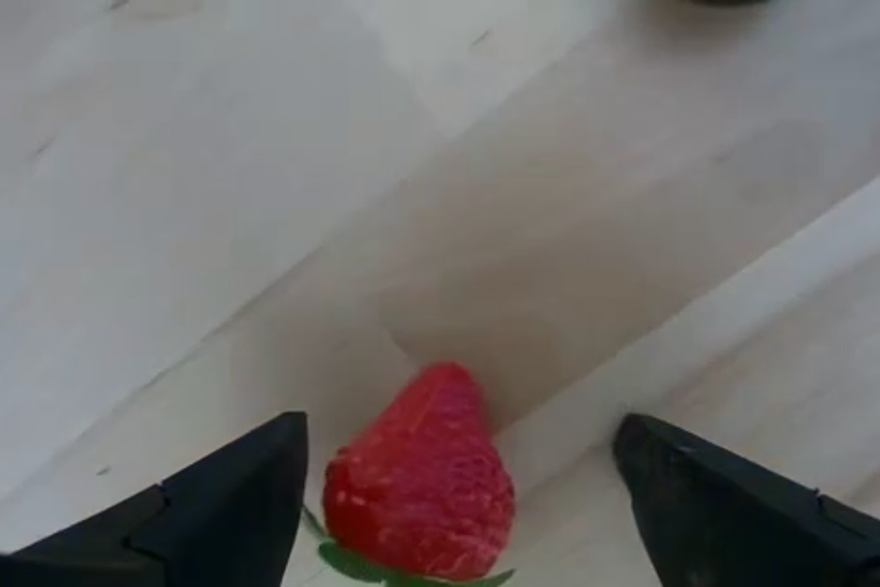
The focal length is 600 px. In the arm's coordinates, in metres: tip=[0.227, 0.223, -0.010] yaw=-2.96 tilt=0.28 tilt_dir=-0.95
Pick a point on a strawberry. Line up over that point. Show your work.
Strawberry: pixel (422, 491)
Where the gripper would land: (469, 445)
Gap right in the image ≈ -0.007 m
Gap up in the image ≈ -0.003 m
Image right, in the arm's axes = (cos(yaw), sin(yaw)) = (cos(-2.96), sin(-2.96)) = (-0.984, -0.181)
Image up, in the arm's axes = (-sin(yaw), cos(yaw)) = (0.181, -0.984)
Move = gap right × image right + gap up × image up = -0.007 × (-0.984, -0.181) + (-0.003) × (0.181, -0.984) = (0.006, 0.004) m
Target = tip + move = (0.227, 0.223) + (0.006, 0.004) = (0.233, 0.227) m
Distance to move = √(0.006² + 0.004²) = 0.007 m
Already lined up (within 0.02 m)? 0.007 < 0.02, so yes
